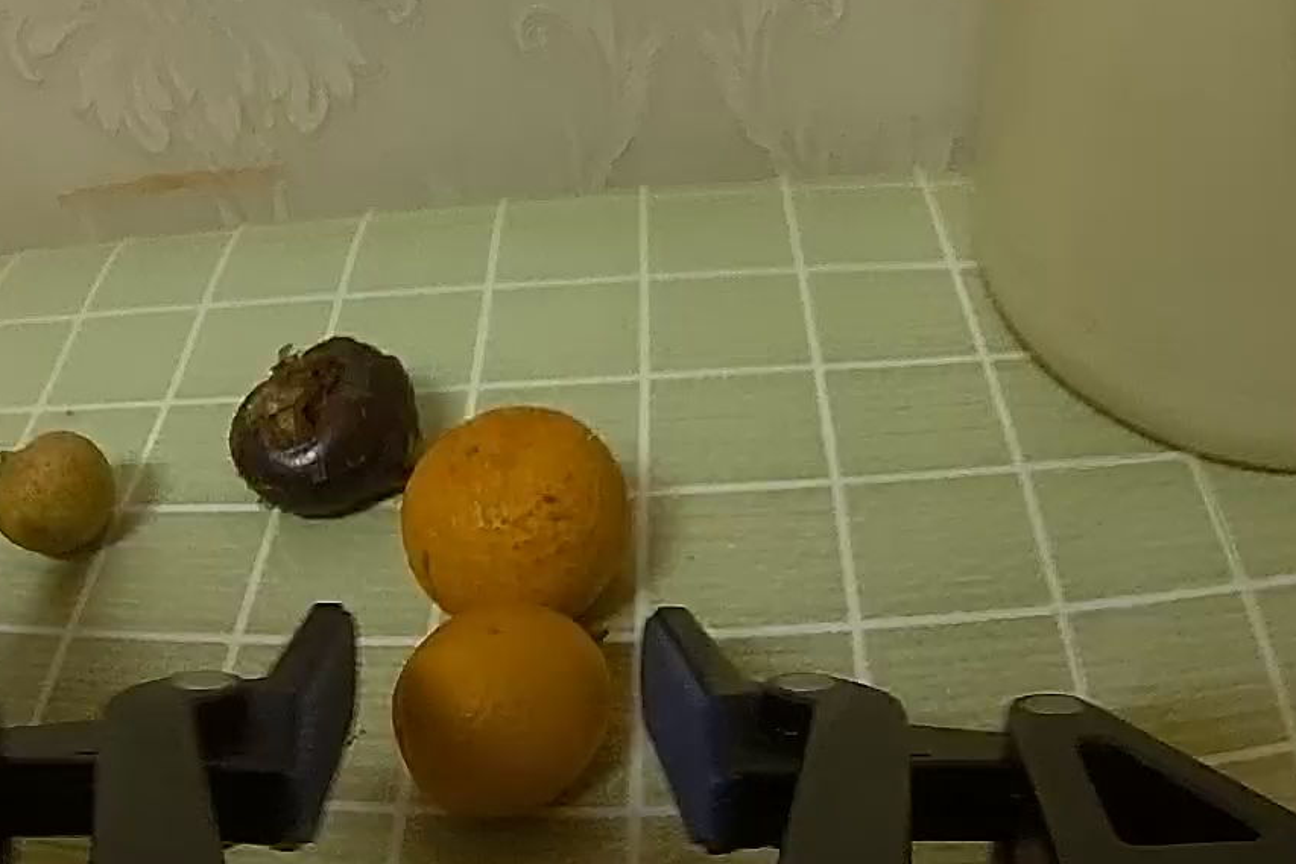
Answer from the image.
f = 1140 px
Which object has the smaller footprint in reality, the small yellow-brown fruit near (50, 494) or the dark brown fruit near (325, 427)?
the small yellow-brown fruit
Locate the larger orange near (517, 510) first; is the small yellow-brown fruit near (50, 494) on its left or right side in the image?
left
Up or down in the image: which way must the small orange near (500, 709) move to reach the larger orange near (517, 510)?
up
